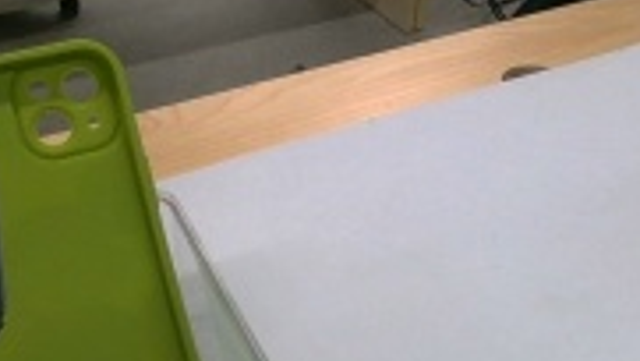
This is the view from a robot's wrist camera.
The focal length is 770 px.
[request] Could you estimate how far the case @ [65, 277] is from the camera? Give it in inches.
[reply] approx. 10.5 inches
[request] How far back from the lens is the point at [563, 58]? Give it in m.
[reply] approx. 0.572 meters
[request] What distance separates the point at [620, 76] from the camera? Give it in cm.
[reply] approx. 51.2 centimeters
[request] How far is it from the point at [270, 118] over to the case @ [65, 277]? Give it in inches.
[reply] approx. 9.7 inches
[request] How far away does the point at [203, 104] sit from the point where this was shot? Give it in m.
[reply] approx. 0.503 meters
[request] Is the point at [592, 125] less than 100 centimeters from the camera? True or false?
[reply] true
